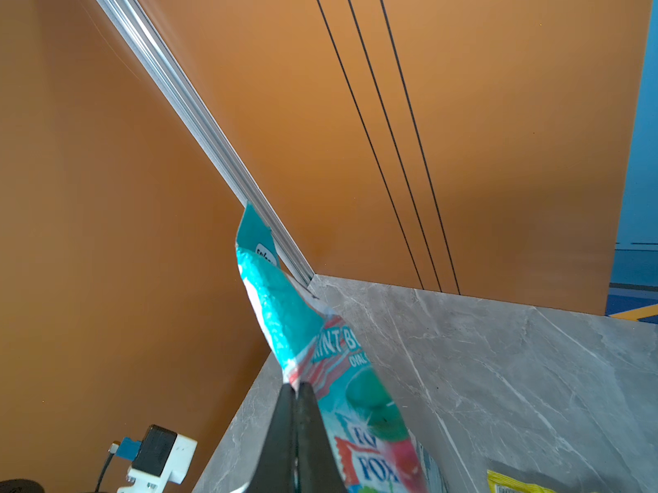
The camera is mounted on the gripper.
- Depth estimate for the spot at pixel (416, 125), please.
- about 406 millimeters
- How far into the scene is the spot at pixel (297, 98), counting from the camera?
- about 449 millimeters
- Say the depth of the spot at pixel (472, 348).
- about 539 millimeters
- How far back from the lens is the spot at pixel (267, 109)?
- about 490 millimeters
- Which one is farther, camera-wise: the spot at pixel (214, 382) or the spot at pixel (615, 391)?
- the spot at pixel (214, 382)
